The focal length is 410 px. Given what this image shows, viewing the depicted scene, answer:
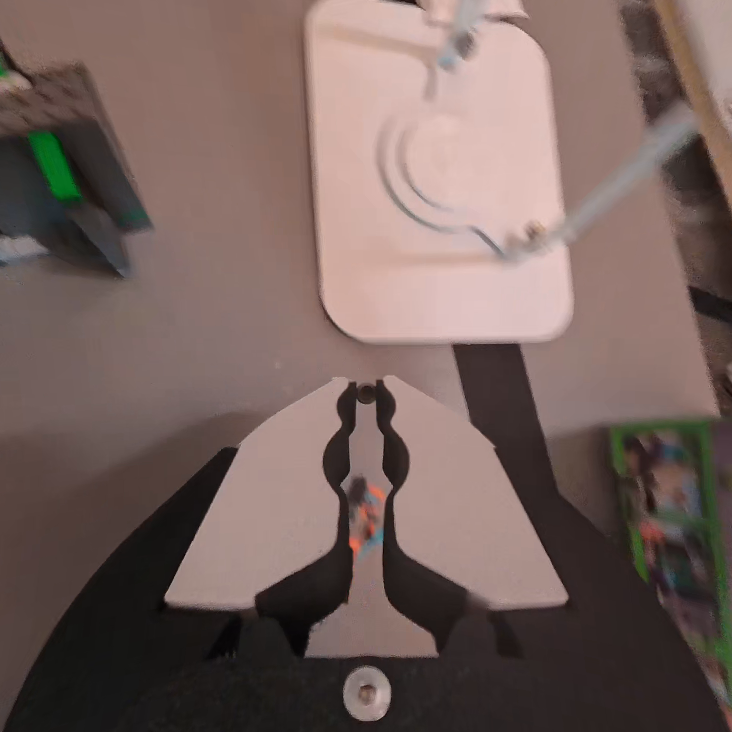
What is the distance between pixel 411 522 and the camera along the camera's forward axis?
7.4 centimetres

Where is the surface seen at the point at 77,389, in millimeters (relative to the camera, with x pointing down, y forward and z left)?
(15, 207, 147)

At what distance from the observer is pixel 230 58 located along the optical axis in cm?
26.6

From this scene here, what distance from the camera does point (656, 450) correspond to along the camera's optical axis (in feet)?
0.770

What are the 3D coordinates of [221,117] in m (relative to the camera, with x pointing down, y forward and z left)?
(-0.142, 0.257, 0.085)

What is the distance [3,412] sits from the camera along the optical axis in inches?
7.80

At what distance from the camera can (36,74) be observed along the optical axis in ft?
0.531

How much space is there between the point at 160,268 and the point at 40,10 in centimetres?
15.6

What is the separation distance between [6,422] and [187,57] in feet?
0.745

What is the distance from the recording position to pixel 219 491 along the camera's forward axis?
0.267 feet

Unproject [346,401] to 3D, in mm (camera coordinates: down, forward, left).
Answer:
(12, 114, 6)

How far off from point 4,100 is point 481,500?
0.206m

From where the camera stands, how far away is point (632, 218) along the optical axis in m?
0.310

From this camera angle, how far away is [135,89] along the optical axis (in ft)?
0.816

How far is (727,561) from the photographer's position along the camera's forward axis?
197mm

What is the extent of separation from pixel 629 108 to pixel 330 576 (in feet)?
1.318
